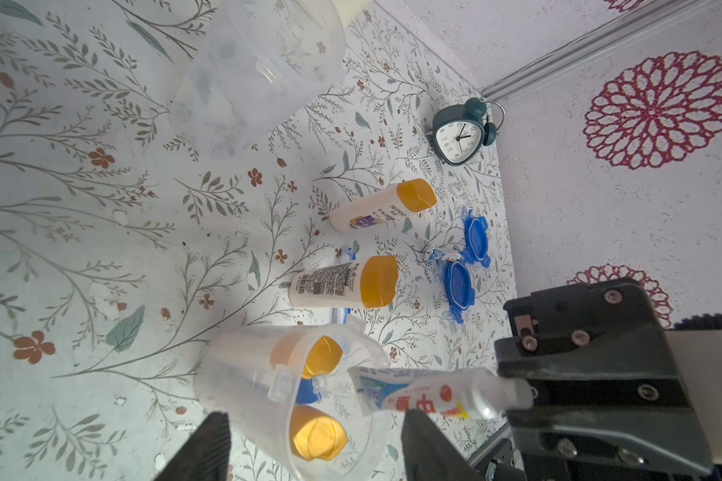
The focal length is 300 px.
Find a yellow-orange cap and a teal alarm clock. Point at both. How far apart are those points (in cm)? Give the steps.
Yellow-orange cap: at (416, 194), depth ≈ 28.3 cm
Teal alarm clock: at (459, 133), depth ≈ 52.5 cm
Gap in the image plane ≈ 20.4 cm
Depth gap = 52.5 - 28.3 = 24.2 cm
Distance = √(gap in the image plane² + depth gap²) = √(20.4² + 24.2²) = 31.7 cm
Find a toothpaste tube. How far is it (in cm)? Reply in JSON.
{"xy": [468, 393], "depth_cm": 13.1}
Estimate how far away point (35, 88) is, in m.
0.202
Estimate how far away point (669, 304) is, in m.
0.584
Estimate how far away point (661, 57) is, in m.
0.597
